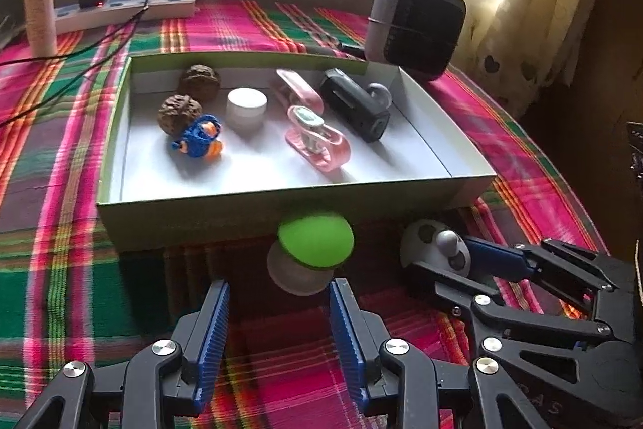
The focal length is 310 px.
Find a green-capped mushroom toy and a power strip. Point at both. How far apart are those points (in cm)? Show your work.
Green-capped mushroom toy: pixel (313, 244), depth ≈ 12.6 cm
Power strip: pixel (168, 4), depth ≈ 33.2 cm
Offset in the image plane ≈ 33.2 cm
Depth offset = 33.2 - 12.6 = 20.6 cm
Distance = sqrt(offset in the image plane^2 + depth offset^2) = sqrt(33.2^2 + 20.6^2) = 39.1 cm
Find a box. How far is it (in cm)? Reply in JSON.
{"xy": [143, 188], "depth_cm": 16.2}
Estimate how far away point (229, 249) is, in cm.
15.1
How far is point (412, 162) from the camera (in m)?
0.224
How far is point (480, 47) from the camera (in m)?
0.615
